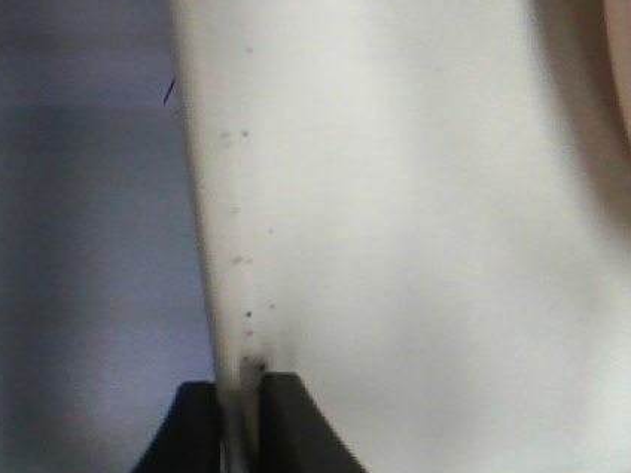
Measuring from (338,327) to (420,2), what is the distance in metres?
0.068

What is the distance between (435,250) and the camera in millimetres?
160

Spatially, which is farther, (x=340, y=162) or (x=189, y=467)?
(x=340, y=162)

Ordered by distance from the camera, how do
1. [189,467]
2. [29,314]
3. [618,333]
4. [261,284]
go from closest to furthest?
1. [189,467]
2. [261,284]
3. [618,333]
4. [29,314]

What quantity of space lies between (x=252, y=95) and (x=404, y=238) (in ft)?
0.144

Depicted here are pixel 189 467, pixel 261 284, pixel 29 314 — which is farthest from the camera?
pixel 29 314

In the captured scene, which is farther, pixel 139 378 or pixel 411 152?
pixel 139 378

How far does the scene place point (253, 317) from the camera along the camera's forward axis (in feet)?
0.482

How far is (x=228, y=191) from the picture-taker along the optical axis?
14.5cm

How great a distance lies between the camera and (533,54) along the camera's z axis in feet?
0.524

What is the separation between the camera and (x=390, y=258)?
0.516ft

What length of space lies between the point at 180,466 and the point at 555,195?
11.2 centimetres

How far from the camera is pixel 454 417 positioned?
16.0cm

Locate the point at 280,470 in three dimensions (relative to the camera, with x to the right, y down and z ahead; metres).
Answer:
(-0.004, 0.028, 0.089)

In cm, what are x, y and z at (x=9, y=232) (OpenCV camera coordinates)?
(-39.1, -0.5, 90.8)

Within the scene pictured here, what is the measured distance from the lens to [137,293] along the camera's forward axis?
0.960 meters

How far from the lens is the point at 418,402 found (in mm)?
159

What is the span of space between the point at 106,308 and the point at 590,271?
83.7cm

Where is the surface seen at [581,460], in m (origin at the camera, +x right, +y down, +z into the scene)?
(0.057, 0.049, 0.168)

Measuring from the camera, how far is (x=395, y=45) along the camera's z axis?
0.154 m

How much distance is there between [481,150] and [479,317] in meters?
0.036

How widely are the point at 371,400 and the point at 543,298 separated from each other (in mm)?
45

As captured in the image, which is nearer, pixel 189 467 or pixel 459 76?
pixel 189 467
